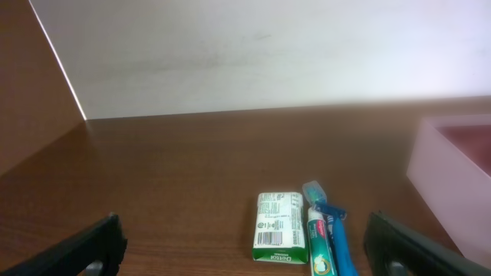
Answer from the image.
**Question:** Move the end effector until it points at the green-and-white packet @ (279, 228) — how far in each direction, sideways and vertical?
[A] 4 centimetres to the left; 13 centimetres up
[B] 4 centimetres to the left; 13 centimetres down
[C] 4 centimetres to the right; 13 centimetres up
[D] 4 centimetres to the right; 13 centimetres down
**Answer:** [D]

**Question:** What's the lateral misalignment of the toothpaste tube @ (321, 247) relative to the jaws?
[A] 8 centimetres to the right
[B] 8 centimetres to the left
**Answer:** [A]

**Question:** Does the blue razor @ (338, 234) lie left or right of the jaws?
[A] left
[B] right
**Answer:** [B]

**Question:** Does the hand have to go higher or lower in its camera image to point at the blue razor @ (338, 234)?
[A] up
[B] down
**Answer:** [B]

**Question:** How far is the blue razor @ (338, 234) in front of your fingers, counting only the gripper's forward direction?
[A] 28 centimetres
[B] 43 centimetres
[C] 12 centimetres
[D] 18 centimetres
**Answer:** [C]

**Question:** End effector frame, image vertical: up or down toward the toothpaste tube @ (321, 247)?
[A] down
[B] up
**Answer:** [A]

